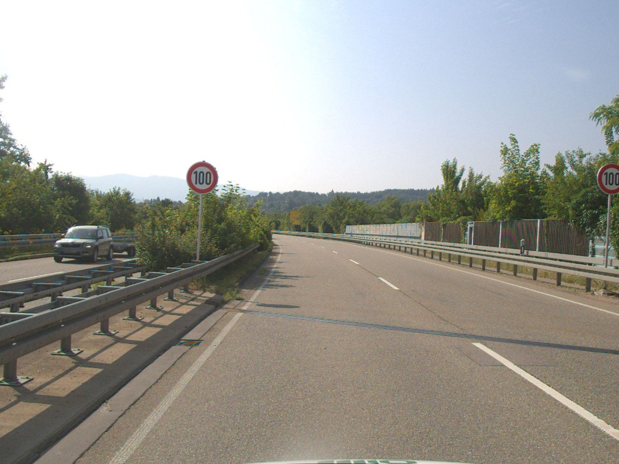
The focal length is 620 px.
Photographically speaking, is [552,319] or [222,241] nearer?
[552,319]

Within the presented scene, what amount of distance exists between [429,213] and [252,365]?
146 ft

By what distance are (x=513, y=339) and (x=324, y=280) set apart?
10.7 m

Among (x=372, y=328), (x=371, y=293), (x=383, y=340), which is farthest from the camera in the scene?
(x=371, y=293)

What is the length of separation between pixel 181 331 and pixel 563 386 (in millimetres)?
5345

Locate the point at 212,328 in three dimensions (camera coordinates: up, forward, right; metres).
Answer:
(-1.48, 10.10, -1.55)

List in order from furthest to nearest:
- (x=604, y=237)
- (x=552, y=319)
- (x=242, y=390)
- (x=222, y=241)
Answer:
1. (x=604, y=237)
2. (x=222, y=241)
3. (x=552, y=319)
4. (x=242, y=390)

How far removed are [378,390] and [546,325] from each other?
5709mm

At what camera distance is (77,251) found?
2956cm

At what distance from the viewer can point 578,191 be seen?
2335 centimetres

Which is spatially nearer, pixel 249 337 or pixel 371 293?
pixel 249 337

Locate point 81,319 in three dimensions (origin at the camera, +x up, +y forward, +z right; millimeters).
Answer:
(-875, 6634, -2387)

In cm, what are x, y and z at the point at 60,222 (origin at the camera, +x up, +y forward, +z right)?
(59, 4135, -1618)

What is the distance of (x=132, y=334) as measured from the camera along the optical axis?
8675 millimetres

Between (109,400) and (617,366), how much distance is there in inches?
222

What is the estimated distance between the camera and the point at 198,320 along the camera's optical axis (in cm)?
1038

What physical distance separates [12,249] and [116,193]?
47.6 m

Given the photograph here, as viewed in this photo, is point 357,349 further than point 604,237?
No

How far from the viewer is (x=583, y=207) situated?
73.4 feet

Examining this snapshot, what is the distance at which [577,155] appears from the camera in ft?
93.9

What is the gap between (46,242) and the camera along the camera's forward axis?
33.5 meters

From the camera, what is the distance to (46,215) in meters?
39.9

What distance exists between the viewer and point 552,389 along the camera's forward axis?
6160 mm
